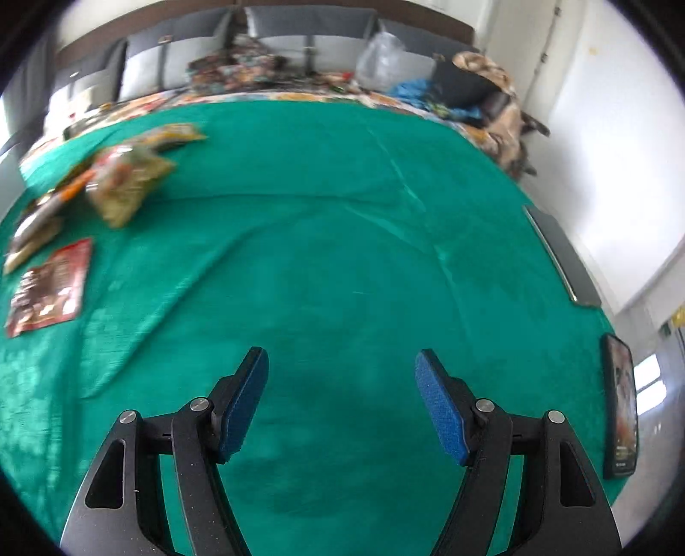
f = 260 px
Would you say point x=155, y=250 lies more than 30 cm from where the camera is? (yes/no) No
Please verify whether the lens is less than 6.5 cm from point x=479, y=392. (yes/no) No
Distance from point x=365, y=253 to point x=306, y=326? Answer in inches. 3.0 in
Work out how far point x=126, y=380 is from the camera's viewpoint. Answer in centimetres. 11.4 cm
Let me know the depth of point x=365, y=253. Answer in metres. 0.204 m
